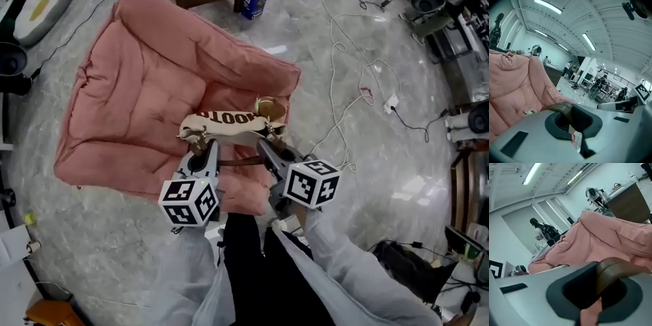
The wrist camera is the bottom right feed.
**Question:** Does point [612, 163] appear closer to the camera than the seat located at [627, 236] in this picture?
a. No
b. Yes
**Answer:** a.

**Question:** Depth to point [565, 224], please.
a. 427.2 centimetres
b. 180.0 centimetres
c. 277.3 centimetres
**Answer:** a.

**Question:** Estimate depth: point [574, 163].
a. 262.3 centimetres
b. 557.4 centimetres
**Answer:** a.

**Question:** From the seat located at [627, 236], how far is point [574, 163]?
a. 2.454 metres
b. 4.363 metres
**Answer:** b.

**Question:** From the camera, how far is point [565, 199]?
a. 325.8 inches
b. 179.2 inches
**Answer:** b.

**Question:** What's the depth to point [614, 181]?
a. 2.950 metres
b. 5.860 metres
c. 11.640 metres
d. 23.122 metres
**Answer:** a.

